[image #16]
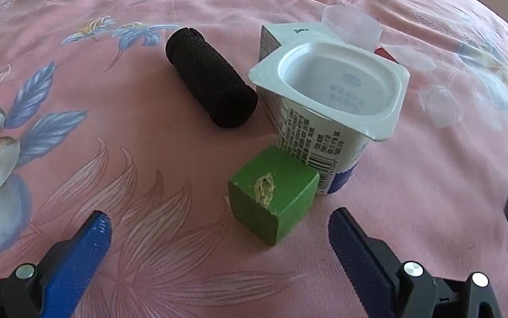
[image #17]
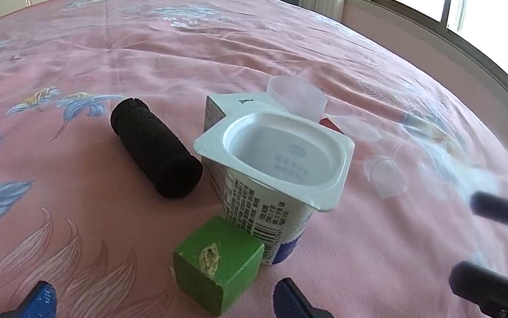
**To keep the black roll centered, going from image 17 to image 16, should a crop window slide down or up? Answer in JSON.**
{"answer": "up"}

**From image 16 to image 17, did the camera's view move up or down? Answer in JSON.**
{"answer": "up"}

